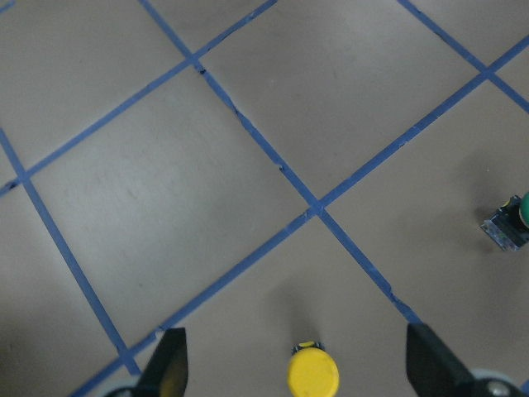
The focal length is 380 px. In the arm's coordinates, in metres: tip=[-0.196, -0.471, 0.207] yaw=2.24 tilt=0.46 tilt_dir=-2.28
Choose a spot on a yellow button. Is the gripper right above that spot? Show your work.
Yellow button: at (312, 370)
Going straight down, the gripper lands at: (302, 339)
Gap right in the picture ~ 0.008 m
Gap up in the picture ~ -0.023 m
Picture right, in the arm's axes = (cos(yaw), sin(yaw)) = (cos(2.24), sin(2.24)) = (-0.620, 0.784)
Picture up, in the arm's axes = (-sin(yaw), cos(yaw)) = (-0.784, -0.620)
Move = gap right * picture right + gap up * picture up = 0.008 * (-0.620, 0.784) + (-0.023) * (-0.784, -0.620) = (0.013, 0.021) m
Target = tip + move = (-0.196, -0.471) + (0.013, 0.021) = (-0.183, -0.450) m
Distance to move = sqrt(0.013**2 + 0.021**2) = 0.025 m
Lined up (within 0.02 m)? 0.025 >= 0.02, so no
